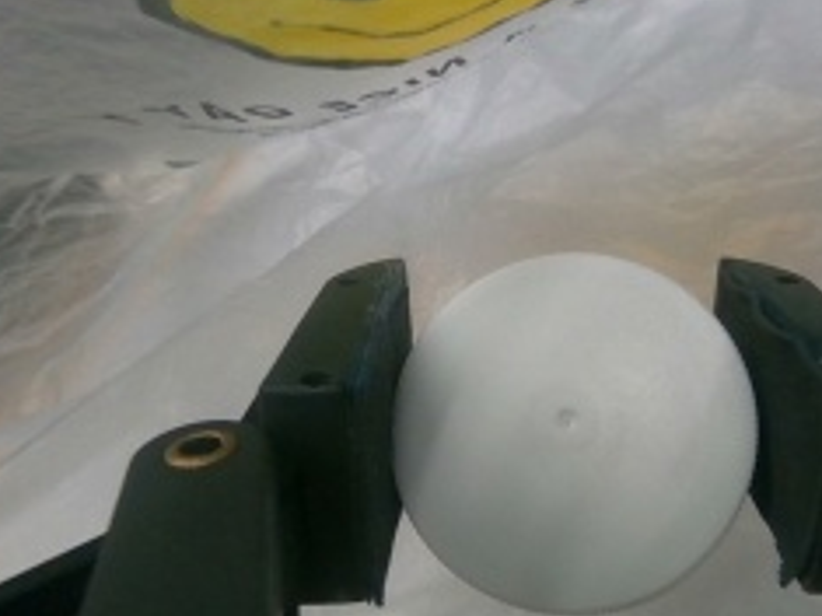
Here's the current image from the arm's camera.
[request] What width must the gripper clear to close on the white ball, in meters? No need to be exact.
[reply] That'd be about 0.04 meters.
[request] At what distance from the camera does the white ball appear, in meters? No need to be exact.
[reply] Estimated at 0.09 meters.
